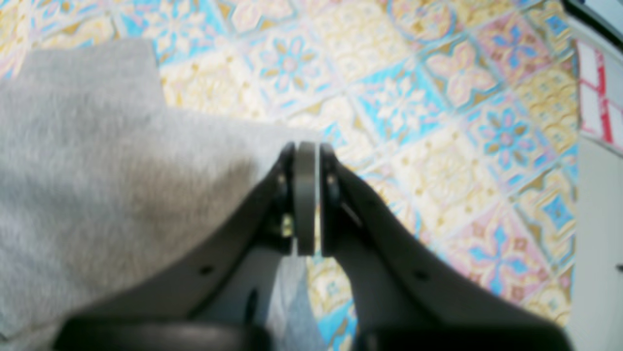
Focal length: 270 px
distance from camera to the grey shirt at (97,146): 0.226 meters.
the spot at (571,133) observed depth: 0.319 meters.
the spot at (430,170) depth estimate: 0.270 meters.
the spot at (5,312) observed depth: 0.185 meters.
distance camera to the spot at (538,225): 0.275 meters.
distance the grey shirt at (97,146) to the spot at (77,275): 0.103 meters.
